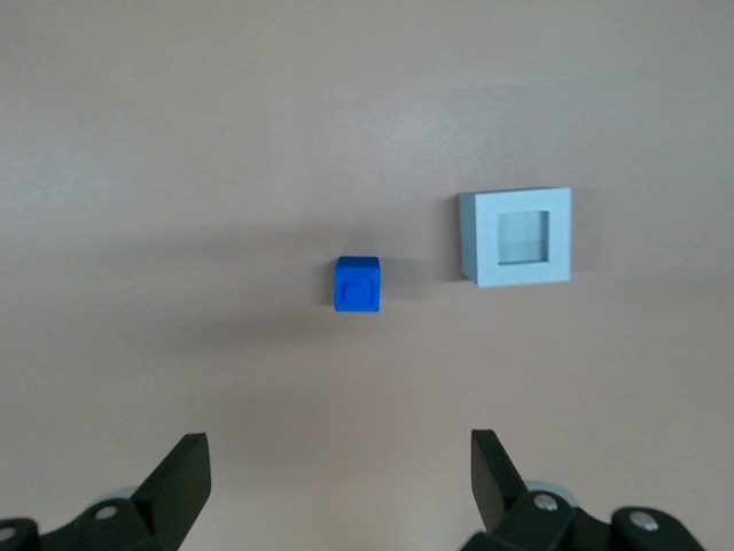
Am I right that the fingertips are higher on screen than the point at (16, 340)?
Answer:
No.
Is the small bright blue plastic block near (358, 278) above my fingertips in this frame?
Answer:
Yes.
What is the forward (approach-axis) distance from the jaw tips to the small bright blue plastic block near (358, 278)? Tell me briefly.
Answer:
Around 0.288m forward.
